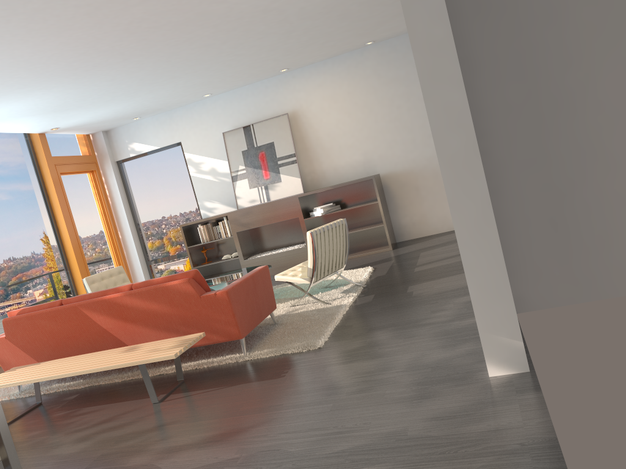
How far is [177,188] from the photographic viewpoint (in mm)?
9834

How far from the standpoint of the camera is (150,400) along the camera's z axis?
13.7ft

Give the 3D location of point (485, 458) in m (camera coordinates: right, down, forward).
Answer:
(0.73, 0.97, 2.30)

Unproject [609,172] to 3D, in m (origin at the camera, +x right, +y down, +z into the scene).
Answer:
(2.01, -0.39, 3.69)

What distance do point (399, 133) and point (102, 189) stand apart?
5.41 m

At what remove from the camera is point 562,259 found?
3850 mm

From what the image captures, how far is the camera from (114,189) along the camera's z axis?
32.6ft

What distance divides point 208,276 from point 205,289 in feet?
8.02

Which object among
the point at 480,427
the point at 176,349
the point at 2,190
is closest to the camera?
the point at 480,427

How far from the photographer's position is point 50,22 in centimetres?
452

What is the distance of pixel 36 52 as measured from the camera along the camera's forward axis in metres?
5.12

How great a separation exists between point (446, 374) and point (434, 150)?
577 centimetres

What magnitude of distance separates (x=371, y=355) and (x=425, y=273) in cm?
235

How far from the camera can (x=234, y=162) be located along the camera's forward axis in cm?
915

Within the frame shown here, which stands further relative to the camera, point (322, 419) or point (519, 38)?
point (519, 38)

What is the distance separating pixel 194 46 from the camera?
6.20 meters

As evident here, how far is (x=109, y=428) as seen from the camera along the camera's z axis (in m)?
3.81

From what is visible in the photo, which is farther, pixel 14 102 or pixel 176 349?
pixel 14 102

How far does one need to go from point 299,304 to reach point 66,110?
4498 mm

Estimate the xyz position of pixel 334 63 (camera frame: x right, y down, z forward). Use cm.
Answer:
(35, -266, 869)

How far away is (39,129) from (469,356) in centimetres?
755

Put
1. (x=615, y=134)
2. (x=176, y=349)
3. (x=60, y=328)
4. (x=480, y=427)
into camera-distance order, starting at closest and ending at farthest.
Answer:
(x=480, y=427)
(x=615, y=134)
(x=176, y=349)
(x=60, y=328)

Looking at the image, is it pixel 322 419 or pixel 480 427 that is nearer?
pixel 480 427
